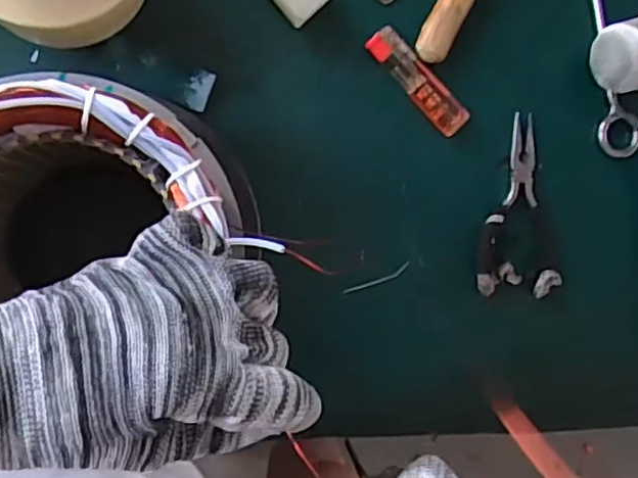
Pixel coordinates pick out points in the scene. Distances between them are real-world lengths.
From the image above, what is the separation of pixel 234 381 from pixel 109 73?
272mm

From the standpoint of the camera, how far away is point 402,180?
0.466 m

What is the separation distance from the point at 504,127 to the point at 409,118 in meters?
0.068

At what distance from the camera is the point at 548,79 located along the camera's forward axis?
46.9 centimetres

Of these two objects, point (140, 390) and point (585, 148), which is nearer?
point (140, 390)

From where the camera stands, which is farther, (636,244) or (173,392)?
(636,244)

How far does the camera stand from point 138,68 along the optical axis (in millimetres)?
424

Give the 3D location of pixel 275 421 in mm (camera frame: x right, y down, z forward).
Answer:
(-15, 65, 233)

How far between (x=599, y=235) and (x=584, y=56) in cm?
12.9

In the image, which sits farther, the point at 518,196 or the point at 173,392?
the point at 518,196

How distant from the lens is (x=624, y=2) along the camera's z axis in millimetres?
474

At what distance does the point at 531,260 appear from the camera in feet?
1.561

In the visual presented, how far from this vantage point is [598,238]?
1.603ft

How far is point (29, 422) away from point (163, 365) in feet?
0.156

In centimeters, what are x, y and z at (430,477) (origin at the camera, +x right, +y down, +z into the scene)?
(4.7, 10.0, 27.7)

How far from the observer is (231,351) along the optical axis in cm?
22.7

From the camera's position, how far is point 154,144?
0.872 feet

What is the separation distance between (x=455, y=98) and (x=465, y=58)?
2.8 cm

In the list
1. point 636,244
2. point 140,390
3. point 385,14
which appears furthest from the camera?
point 636,244

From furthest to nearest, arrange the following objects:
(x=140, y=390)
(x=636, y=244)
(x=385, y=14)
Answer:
(x=636, y=244) > (x=385, y=14) > (x=140, y=390)

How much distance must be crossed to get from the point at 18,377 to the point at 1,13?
8.22 inches

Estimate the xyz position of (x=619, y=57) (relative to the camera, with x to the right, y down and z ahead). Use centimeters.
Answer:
(19.5, -11.8, 43.4)

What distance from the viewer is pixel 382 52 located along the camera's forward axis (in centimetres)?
44.6
